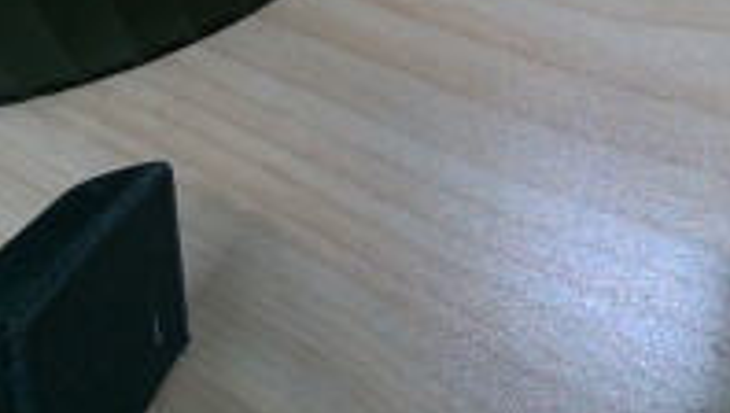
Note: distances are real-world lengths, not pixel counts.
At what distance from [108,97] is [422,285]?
5.4cm

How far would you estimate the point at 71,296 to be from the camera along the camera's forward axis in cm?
6.8

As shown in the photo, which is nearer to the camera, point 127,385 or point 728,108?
point 127,385

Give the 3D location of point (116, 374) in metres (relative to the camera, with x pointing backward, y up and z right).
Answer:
(-0.076, -0.015, -0.022)

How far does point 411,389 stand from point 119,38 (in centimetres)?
6.3

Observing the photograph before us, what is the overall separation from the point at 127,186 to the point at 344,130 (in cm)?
4.1

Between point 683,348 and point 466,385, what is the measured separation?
0.091ft

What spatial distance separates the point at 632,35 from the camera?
0.119 metres

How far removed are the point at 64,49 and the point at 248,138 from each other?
2.8 cm

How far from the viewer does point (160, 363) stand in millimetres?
89

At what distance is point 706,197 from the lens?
10.7cm

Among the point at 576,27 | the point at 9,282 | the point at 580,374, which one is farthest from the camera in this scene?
the point at 576,27

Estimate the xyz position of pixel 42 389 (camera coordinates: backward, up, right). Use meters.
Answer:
(-0.063, -0.014, -0.024)

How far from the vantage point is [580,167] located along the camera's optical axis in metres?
0.110

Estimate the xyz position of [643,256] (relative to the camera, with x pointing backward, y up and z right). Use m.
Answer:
(-0.104, -0.007, 0.037)

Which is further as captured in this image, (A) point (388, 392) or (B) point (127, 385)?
(A) point (388, 392)

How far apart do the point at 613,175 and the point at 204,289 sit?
0.057 meters

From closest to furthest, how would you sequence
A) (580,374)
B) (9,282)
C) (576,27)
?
1. (9,282)
2. (580,374)
3. (576,27)

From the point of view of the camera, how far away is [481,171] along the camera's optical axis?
0.364 ft

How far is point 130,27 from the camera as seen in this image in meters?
0.113

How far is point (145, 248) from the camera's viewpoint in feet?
0.267

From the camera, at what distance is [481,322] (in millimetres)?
102

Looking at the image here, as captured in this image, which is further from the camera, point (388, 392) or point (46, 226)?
point (388, 392)
